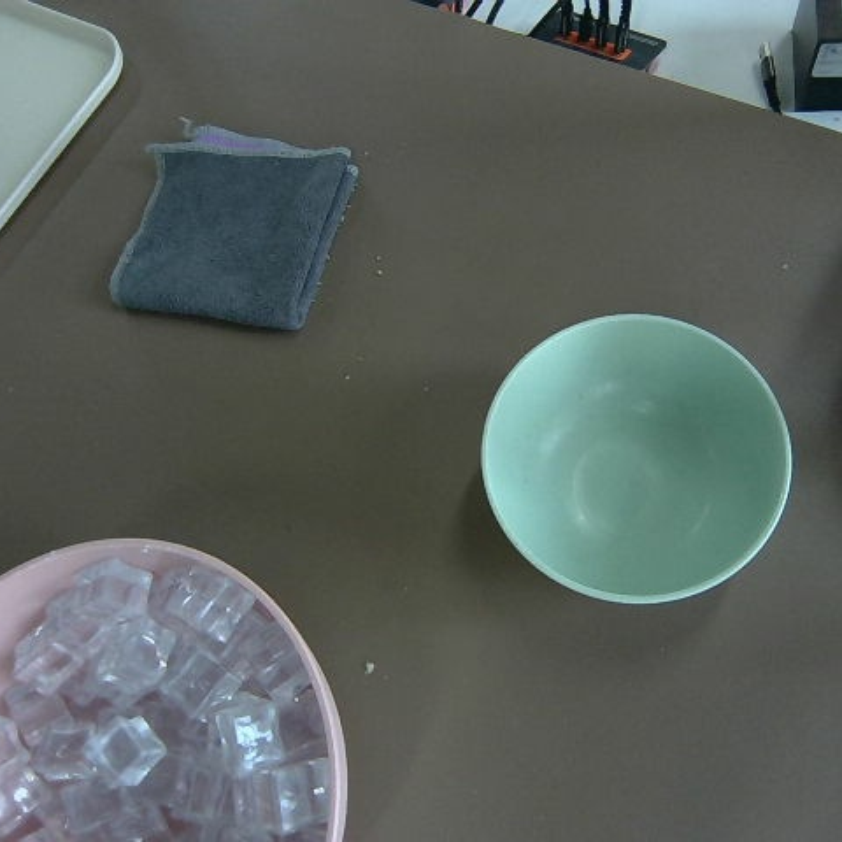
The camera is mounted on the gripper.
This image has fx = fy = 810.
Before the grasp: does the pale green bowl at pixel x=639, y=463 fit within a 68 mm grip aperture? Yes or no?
No.
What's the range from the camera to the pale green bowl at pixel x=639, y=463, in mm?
404
